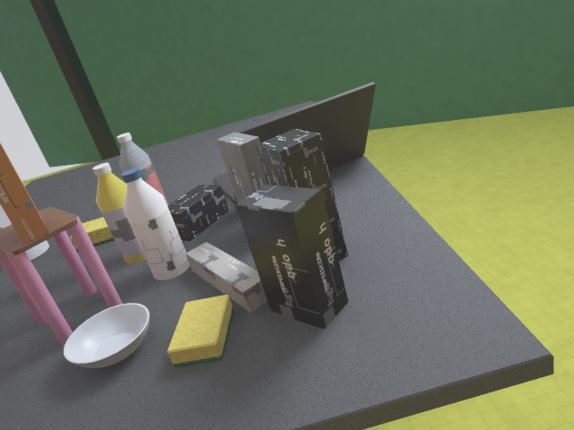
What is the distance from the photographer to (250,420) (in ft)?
1.64

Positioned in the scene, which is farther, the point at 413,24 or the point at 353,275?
the point at 413,24

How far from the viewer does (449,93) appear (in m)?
3.34

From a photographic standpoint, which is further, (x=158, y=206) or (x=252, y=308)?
(x=158, y=206)

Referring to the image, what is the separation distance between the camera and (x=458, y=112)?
3.38 m

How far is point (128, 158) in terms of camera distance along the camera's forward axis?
3.425 ft

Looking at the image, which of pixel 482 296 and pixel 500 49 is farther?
pixel 500 49

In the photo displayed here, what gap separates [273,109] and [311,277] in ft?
11.61

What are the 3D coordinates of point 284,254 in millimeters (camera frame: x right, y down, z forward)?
(-3, 49, 571)

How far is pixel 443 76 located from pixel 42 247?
9.816 ft

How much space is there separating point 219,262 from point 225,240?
0.15 metres

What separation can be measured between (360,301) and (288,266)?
4.86 inches

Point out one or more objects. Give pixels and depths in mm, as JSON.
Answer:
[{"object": "box", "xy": [228, 275], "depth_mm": 703}]

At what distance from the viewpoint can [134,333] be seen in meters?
0.69

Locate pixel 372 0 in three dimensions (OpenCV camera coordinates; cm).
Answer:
(59.9, -150.2, 323.1)

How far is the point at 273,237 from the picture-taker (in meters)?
0.57

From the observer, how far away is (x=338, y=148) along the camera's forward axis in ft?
3.41

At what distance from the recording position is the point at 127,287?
83.1cm
